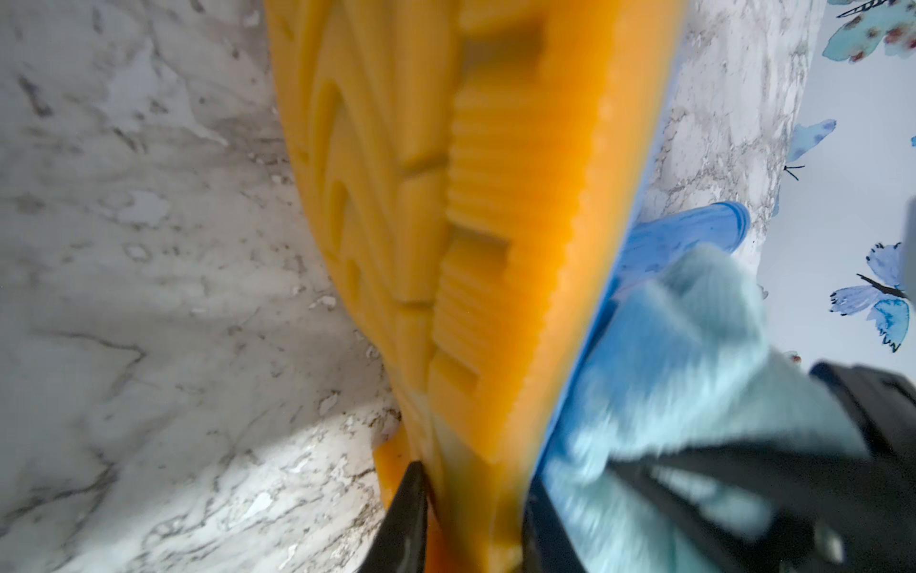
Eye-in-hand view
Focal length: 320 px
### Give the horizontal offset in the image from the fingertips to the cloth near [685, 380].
right 2.6 inches

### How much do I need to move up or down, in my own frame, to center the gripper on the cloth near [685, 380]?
up 0.9 inches

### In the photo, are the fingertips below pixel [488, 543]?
no

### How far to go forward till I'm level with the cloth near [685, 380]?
~0.5 inches

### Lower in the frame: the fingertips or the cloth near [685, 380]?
the fingertips

